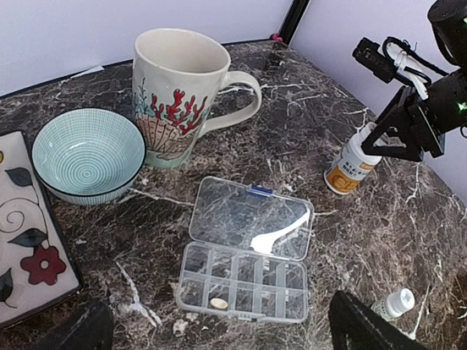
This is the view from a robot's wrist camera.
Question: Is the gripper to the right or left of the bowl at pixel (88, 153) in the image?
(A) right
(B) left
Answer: (A) right

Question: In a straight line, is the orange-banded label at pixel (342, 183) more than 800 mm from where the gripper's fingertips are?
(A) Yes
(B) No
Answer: (B) No

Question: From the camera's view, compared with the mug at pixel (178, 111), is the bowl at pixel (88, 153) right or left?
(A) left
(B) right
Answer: (A) left

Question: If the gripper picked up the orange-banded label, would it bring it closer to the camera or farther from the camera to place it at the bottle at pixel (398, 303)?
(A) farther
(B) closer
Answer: (B) closer

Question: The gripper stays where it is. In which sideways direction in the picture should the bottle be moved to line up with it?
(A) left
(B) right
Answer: (A) left

